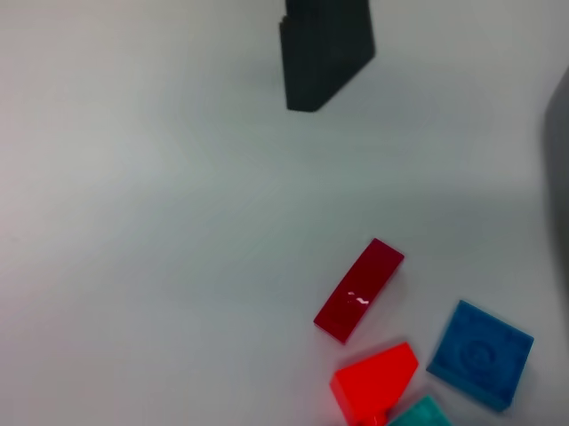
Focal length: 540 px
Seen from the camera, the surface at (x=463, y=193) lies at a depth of 26.5 cm.
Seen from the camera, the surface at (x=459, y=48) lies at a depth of 32.4 cm.
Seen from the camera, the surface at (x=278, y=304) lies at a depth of 22.8 cm.
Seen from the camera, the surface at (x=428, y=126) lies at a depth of 28.9 cm.
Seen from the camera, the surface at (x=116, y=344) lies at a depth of 21.5 cm.
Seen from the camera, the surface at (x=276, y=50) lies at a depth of 31.5 cm.
